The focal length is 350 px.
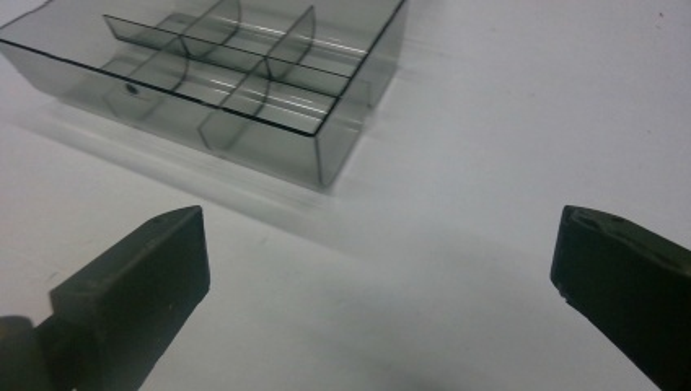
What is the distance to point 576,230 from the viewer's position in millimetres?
79

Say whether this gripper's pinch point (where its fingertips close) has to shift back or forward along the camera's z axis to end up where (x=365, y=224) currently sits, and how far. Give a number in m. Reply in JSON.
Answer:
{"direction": "forward", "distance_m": 0.049}

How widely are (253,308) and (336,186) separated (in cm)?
6.8

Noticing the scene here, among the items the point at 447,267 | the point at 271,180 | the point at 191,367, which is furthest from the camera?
the point at 271,180

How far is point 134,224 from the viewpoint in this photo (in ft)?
0.534

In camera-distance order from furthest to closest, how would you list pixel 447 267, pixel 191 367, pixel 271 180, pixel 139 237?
1. pixel 271 180
2. pixel 447 267
3. pixel 191 367
4. pixel 139 237

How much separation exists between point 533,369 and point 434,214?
0.071 m

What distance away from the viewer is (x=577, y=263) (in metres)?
0.080

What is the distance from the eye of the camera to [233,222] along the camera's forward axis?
0.163 metres

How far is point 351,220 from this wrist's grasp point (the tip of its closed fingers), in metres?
0.051

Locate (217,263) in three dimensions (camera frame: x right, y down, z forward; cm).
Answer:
(-5.4, 2.9, 15.1)

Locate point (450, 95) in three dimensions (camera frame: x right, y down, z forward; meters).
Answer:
(0.064, -0.060, 0.211)

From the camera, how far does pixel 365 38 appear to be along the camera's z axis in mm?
240

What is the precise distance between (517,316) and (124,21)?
270 millimetres

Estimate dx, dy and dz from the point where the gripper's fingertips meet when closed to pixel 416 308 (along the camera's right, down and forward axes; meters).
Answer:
(0.019, 0.036, 0.027)

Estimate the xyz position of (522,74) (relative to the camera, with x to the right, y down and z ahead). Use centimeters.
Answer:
(11.3, -7.7, 22.2)

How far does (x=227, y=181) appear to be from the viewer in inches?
6.95

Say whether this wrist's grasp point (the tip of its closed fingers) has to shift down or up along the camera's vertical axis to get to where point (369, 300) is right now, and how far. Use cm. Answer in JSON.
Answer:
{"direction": "down", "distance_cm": 3.3}

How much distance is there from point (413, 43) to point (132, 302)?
0.235m

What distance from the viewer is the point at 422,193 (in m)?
0.171

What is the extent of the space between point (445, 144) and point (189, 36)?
0.163 meters

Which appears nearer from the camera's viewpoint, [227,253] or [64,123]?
[227,253]

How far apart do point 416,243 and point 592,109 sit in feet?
0.459

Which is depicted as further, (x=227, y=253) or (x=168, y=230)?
(x=227, y=253)

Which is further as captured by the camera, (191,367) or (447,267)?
(447,267)

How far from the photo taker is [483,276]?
14.6cm

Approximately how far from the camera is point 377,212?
0.165m
